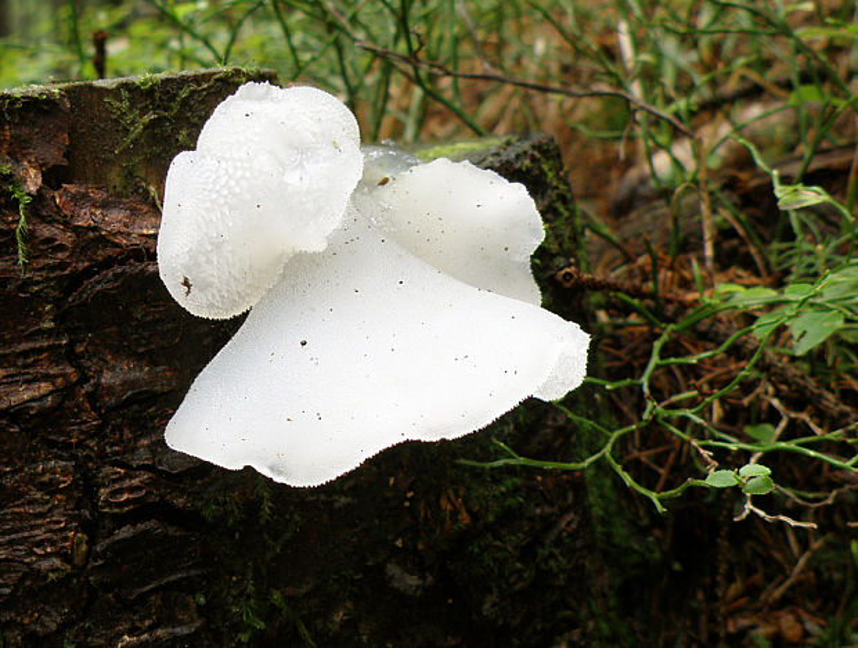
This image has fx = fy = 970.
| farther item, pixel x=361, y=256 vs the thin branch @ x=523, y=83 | The thin branch @ x=523, y=83. |
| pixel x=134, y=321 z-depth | 13 cm. |
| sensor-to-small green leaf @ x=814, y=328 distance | 14 cm. |
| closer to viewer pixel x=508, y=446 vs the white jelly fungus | The white jelly fungus. |
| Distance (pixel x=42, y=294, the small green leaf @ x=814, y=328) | 11 cm. |
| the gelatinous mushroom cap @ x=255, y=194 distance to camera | 11 cm. |
